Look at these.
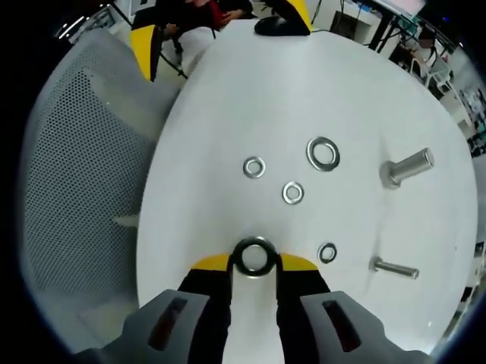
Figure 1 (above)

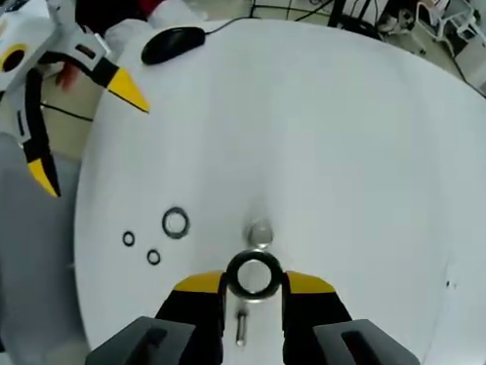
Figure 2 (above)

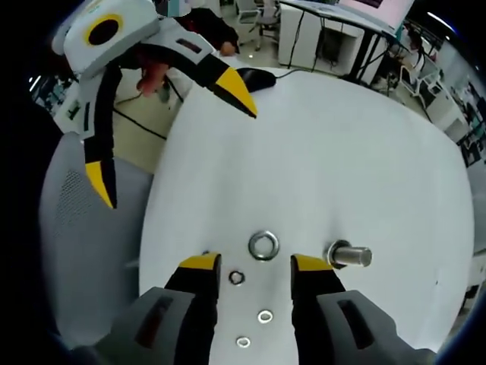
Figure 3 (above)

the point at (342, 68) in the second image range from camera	266 millimeters
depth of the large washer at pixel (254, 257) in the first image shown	124 millimeters
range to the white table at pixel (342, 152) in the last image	213 millimeters
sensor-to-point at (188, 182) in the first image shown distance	142 millimeters
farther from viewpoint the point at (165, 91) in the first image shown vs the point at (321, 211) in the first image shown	the point at (165, 91) in the first image shown
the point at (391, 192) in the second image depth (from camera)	221 millimeters
